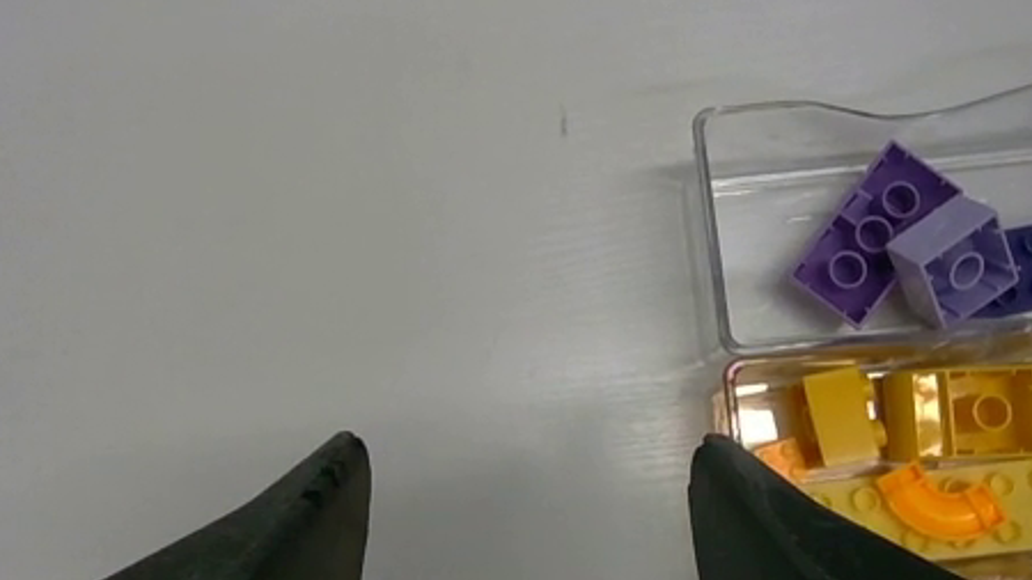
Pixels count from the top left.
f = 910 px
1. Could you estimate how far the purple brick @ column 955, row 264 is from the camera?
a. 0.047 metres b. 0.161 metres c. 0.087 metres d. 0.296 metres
d
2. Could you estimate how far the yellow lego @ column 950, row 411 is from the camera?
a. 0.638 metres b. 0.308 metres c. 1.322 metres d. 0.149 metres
b
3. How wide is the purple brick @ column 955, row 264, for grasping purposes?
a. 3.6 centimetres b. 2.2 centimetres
a
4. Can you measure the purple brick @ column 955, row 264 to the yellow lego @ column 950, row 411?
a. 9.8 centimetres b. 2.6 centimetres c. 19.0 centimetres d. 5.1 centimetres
d
